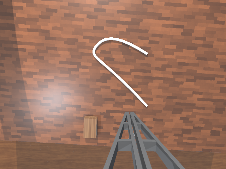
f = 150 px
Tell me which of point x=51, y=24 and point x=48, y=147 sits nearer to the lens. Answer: point x=51, y=24
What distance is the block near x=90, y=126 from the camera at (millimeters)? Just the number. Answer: 426
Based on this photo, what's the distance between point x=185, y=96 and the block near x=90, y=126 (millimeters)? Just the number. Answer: 295
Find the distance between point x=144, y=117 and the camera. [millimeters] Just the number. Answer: 442
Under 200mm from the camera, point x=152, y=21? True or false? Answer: False.
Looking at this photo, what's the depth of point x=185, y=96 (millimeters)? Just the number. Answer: 432
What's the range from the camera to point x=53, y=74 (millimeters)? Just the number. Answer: 419
